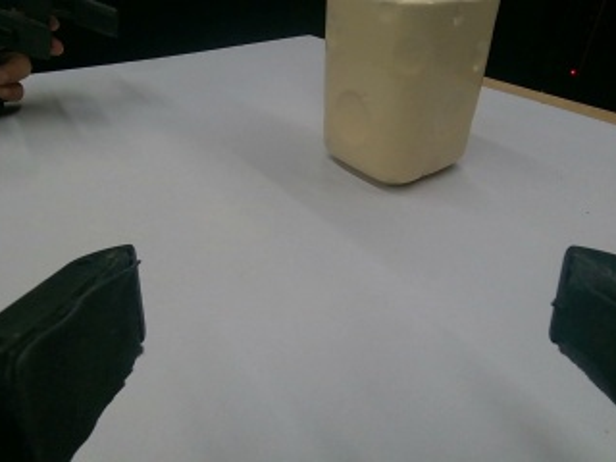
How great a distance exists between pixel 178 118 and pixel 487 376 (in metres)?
0.329

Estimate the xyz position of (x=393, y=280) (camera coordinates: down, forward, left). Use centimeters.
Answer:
(2.3, 20.0, -4.1)

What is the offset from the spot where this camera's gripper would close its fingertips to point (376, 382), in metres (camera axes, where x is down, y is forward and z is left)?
(0.047, 0.041, -0.016)

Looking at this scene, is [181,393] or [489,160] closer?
[181,393]

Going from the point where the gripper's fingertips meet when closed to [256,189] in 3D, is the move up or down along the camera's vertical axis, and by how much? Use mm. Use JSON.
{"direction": "up", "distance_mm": 36}

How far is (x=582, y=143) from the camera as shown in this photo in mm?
333

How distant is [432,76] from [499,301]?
0.126 meters

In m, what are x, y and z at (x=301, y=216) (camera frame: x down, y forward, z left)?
(-0.008, 0.246, 0.004)

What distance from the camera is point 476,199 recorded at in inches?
10.28

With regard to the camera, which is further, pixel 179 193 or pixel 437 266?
pixel 179 193

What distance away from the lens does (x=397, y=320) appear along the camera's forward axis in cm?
17.8

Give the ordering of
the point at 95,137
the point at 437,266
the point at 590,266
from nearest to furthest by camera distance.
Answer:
the point at 590,266 → the point at 437,266 → the point at 95,137

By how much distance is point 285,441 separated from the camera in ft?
0.445

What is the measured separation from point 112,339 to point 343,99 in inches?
8.76

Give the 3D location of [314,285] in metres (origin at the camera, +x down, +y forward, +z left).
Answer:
(0.026, 0.197, -0.003)

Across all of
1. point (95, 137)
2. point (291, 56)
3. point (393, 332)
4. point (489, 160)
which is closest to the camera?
point (393, 332)

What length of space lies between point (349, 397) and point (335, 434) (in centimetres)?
1.5

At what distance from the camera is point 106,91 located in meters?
0.437

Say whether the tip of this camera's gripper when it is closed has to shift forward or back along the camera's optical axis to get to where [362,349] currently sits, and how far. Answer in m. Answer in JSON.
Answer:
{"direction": "forward", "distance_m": 0.054}

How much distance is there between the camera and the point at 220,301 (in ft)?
0.624

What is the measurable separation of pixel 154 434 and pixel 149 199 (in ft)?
0.533

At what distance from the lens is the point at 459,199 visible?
26.1 cm

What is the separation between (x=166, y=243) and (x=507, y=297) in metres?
0.173

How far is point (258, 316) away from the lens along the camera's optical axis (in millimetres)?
182

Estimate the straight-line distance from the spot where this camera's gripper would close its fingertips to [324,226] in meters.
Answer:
0.127

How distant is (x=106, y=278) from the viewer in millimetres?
76

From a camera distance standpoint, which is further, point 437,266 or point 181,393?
point 437,266
